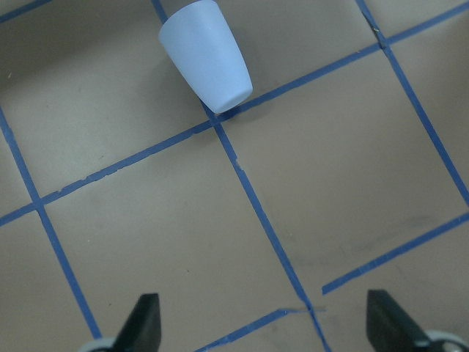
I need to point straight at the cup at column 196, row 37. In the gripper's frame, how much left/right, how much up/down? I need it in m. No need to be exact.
Left 0.06 m, up 0.18 m
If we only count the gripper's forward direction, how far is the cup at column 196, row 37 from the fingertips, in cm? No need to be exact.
22 cm
